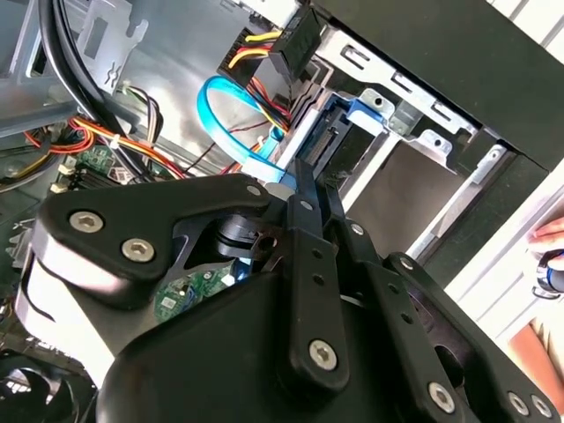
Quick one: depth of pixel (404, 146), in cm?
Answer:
28.6
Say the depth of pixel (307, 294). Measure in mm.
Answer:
77
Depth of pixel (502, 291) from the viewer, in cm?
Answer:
39.2
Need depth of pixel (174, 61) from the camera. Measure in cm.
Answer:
29.5
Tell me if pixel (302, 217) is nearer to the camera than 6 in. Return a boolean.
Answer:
True
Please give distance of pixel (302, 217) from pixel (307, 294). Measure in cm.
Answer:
3.9
